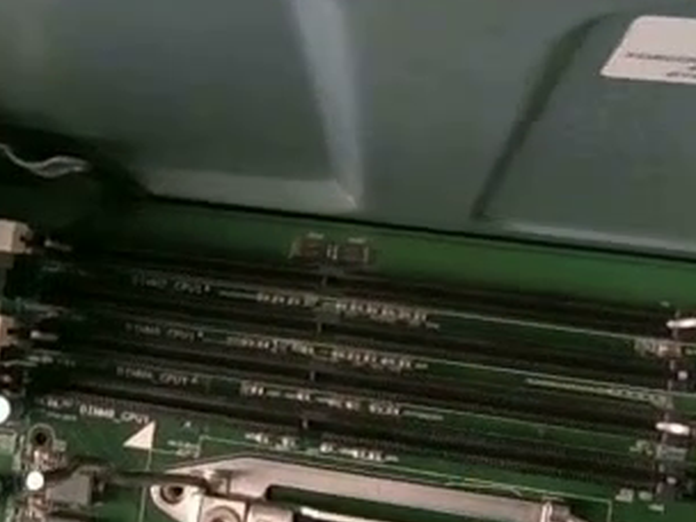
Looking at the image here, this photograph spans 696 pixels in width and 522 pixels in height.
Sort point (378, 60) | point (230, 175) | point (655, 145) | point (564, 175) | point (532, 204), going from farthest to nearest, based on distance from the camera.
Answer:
point (230, 175)
point (532, 204)
point (564, 175)
point (655, 145)
point (378, 60)

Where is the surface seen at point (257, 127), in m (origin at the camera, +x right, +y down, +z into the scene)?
(-0.015, -0.022, 0.150)

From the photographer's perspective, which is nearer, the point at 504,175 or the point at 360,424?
the point at 504,175

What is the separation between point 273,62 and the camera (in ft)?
0.383

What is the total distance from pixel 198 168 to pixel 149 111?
40 mm

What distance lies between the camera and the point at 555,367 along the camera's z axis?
190 millimetres

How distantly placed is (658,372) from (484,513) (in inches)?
1.75

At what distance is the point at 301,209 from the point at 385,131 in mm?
73

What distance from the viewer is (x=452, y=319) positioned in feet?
0.633

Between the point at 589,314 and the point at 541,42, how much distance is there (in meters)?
0.111

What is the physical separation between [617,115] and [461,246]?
0.087m

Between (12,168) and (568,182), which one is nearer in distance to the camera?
(568,182)

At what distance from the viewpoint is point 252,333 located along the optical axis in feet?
0.639

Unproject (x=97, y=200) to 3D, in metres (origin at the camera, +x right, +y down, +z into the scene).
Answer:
(-0.057, -0.014, 0.201)

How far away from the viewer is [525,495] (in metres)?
0.189

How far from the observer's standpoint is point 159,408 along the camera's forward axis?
194mm

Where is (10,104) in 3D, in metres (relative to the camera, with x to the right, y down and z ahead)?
(-0.058, -0.027, 0.151)

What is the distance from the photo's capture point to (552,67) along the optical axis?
0.096 metres

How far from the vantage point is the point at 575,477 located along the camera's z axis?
18.8 centimetres

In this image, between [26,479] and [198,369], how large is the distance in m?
0.046

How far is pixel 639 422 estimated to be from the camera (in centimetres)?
18.8

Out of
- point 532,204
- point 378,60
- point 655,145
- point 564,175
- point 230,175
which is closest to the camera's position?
point 378,60
